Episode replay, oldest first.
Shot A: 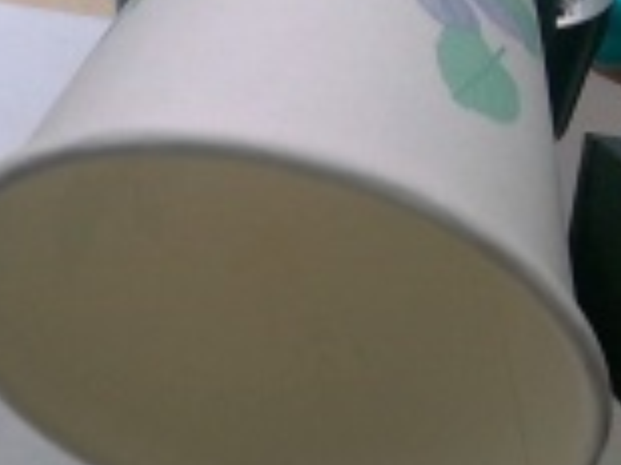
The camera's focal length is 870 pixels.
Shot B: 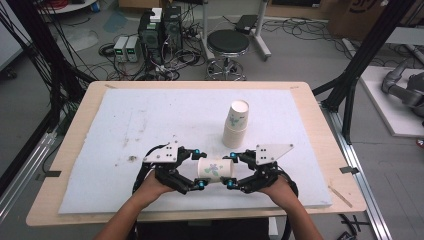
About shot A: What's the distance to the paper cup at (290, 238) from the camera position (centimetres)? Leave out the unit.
8.4
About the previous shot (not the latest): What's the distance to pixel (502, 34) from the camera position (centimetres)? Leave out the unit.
10.7
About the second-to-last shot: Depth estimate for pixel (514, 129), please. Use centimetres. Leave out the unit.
9.6
